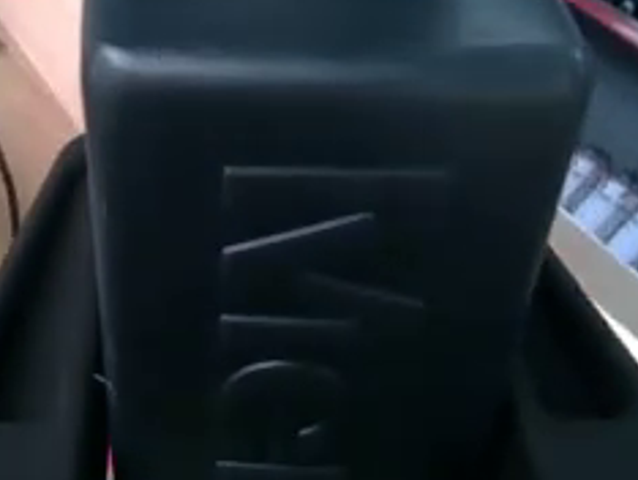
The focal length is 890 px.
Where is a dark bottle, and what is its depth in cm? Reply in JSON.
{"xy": [342, 64], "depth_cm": 6.1}
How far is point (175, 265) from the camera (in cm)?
6.9
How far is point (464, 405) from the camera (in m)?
0.078
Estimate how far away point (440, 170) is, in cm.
6.4
